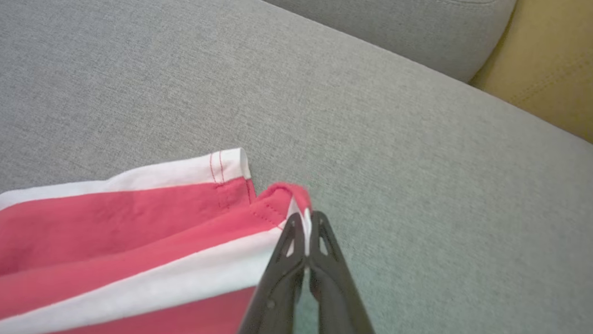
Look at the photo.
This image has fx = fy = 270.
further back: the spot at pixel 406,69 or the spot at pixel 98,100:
The spot at pixel 406,69
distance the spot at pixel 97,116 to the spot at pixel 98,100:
1.3 cm
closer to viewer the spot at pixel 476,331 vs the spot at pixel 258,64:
The spot at pixel 476,331
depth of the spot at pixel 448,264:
17.2 cm
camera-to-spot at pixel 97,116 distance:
19.2 cm
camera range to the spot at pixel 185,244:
14.2 cm
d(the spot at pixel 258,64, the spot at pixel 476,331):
23.7 cm
